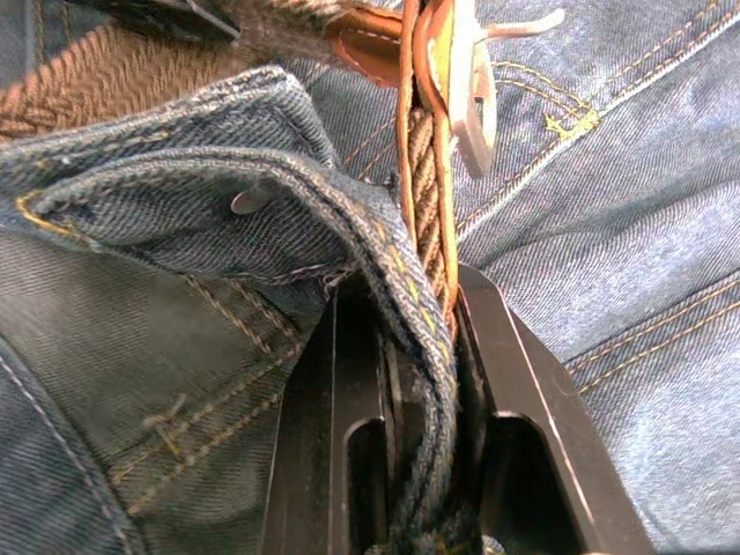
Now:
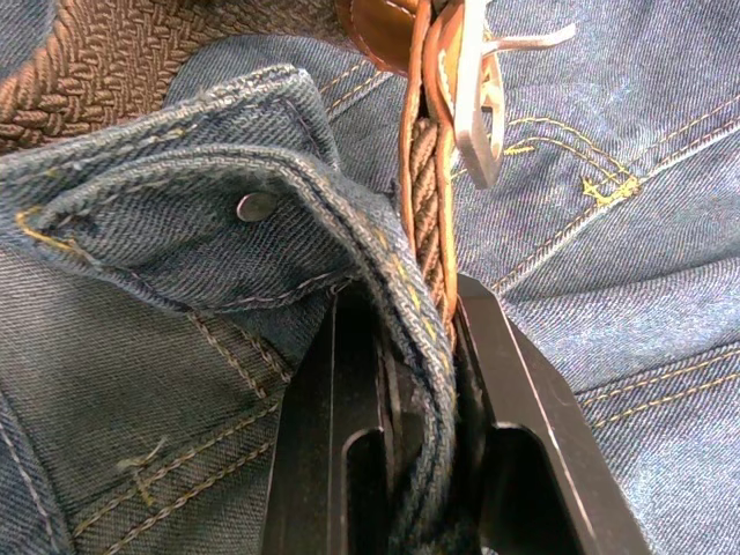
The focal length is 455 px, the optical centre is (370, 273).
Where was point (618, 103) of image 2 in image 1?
[574, 44]
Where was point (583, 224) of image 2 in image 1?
[548, 157]
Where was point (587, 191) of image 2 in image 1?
[551, 126]
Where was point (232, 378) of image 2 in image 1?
[239, 337]
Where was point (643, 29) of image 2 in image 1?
out of view
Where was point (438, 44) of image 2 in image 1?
moved
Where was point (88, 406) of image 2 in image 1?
[108, 372]
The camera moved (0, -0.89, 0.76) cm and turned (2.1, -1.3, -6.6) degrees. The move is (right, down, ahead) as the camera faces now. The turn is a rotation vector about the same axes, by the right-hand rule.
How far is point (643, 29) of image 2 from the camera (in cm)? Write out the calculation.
In image 1: out of view, so can't triangulate
Depth ≈ 16.3 cm
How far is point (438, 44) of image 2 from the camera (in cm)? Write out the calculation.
In image 1: it moved, so can't triangulate
Depth ≈ 6.8 cm
